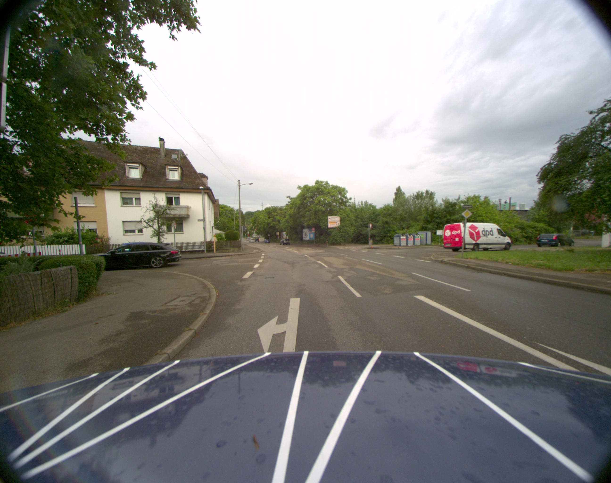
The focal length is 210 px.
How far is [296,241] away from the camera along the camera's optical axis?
179 feet

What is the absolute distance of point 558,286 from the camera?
6.74 metres

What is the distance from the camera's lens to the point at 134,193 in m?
21.6

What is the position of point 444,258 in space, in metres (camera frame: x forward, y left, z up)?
(14.85, -9.53, -1.03)

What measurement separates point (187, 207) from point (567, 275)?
87.5 ft

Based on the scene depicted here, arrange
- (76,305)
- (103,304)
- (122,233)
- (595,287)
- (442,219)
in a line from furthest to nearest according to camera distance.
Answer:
(442,219)
(122,233)
(595,287)
(103,304)
(76,305)

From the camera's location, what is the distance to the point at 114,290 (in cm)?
695

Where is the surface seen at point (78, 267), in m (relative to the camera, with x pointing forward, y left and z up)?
(5.04, 5.37, -0.55)

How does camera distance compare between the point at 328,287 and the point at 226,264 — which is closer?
the point at 328,287

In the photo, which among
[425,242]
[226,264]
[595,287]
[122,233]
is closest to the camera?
[595,287]

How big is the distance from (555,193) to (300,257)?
15757 mm

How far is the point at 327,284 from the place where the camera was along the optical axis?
25.7 feet

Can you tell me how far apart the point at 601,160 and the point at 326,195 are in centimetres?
2864

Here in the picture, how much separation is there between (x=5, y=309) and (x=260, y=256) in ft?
51.9

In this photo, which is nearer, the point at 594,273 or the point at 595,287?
the point at 595,287

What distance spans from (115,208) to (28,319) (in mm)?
22368

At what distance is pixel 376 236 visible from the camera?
37853 millimetres

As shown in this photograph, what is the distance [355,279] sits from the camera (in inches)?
337

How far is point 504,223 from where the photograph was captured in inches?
1212

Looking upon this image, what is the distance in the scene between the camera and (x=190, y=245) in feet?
76.3

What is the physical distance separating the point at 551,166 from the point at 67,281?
20.8 meters

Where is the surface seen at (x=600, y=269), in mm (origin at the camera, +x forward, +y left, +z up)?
(7607, -10435, -920)

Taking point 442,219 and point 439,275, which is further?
point 442,219
